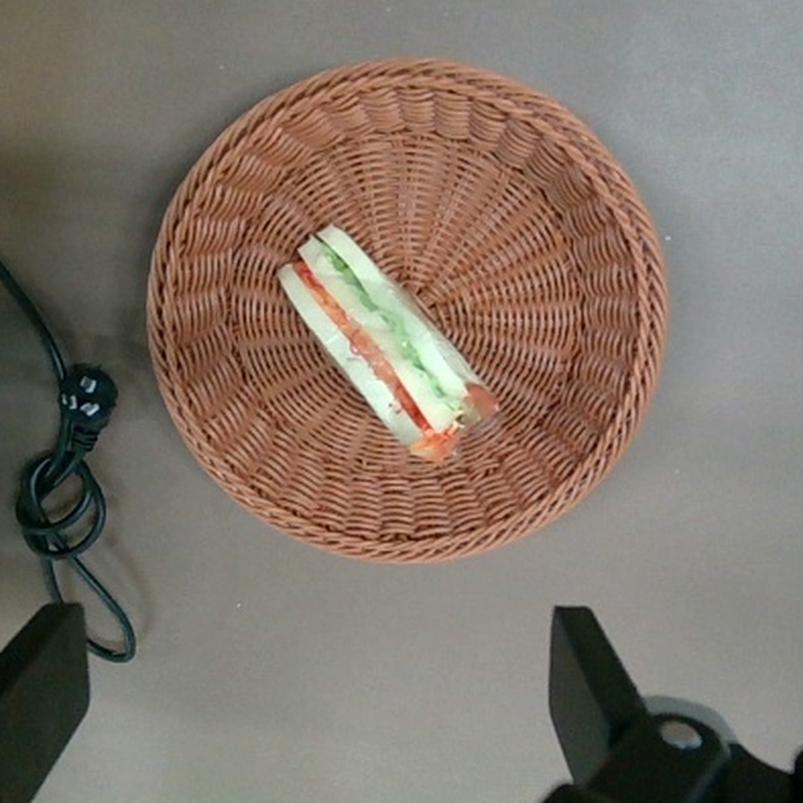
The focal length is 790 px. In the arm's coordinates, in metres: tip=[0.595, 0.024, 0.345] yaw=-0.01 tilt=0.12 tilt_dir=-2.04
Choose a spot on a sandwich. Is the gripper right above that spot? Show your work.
Sandwich: at (403, 364)
Where the gripper would land: (382, 332)
Gap right in the image: about 0.011 m
Gap up in the image: about -0.014 m
Image right, in the arm's axes = (cos(yaw), sin(yaw)) = (cos(-0.01), sin(-0.01)) = (1.000, -0.010)
Image up, in the arm's axes = (-sin(yaw), cos(yaw)) = (0.010, 1.000)
Move = gap right * image right + gap up * image up = 0.011 * (1.000, -0.010) + (-0.014) * (0.010, 1.000) = (0.011, -0.014) m
Target = tip + move = (0.595, 0.024) + (0.011, -0.014) = (0.606, 0.010) m
Distance to move = sqrt(0.011^2 + (-0.014)^2) = 0.018 m
Lined up (within 0.02 m)? 0.018 < 0.02, so yes
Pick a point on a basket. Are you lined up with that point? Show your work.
Basket: at (474, 190)
Where the gripper would land: (382, 332)
Gap right in the image: about 0.051 m
Gap up in the image: about 0.068 m
Image right, in the arm's axes = (cos(yaw), sin(yaw)) = (cos(-0.01), sin(-0.01)) = (1.000, -0.010)
Image up, in the arm's axes = (-sin(yaw), cos(yaw)) = (0.010, 1.000)
Move = gap right * image right + gap up * image up = 0.051 * (1.000, -0.010) + 0.068 * (0.010, 1.000) = (0.052, 0.067) m
Target = tip + move = (0.595, 0.024) + (0.052, 0.067) = (0.647, 0.091) m
Distance to move = sqrt(0.052^2 + 0.067^2) = 0.085 m
Lined up (within 0.02 m)? 0.085 >= 0.02, so no
